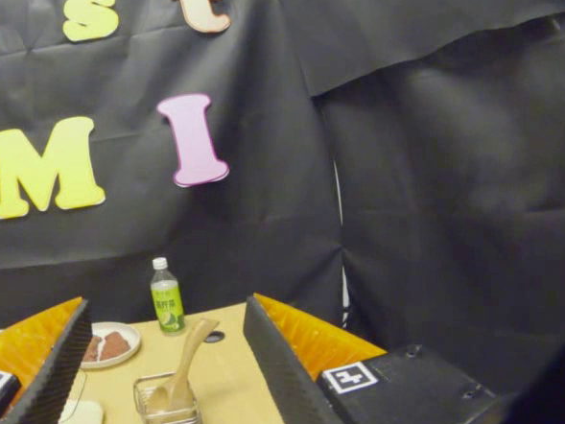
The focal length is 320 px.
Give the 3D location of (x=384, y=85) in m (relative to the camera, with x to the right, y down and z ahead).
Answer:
(0.324, -0.377, 0.791)

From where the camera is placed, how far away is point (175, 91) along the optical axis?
854 mm

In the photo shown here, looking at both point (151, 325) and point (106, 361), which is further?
point (151, 325)

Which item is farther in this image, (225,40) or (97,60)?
(225,40)

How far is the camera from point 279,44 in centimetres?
97.5

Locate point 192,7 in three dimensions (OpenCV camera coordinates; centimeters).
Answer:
(-24.8, -83.2, 85.7)

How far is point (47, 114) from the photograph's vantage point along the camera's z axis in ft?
2.225

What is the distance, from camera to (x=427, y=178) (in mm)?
775

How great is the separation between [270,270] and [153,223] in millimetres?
417

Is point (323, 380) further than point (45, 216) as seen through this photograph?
No

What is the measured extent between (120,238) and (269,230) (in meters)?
0.462

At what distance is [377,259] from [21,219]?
1.110 meters

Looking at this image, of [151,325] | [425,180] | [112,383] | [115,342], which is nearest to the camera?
[112,383]

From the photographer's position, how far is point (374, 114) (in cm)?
85.9

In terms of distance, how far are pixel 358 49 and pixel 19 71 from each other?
1074 millimetres

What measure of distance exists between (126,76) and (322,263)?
96.9 centimetres

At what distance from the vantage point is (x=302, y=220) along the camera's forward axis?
1.041 meters

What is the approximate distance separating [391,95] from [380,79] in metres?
0.064

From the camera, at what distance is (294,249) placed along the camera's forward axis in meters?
1.041

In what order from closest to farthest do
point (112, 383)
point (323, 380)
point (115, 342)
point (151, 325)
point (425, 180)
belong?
point (323, 380) < point (112, 383) < point (115, 342) < point (151, 325) < point (425, 180)

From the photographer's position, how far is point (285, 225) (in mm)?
1021

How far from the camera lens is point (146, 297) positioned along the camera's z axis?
2.764ft

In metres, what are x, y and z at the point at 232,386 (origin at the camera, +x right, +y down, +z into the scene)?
(-0.051, 0.346, 0.464)
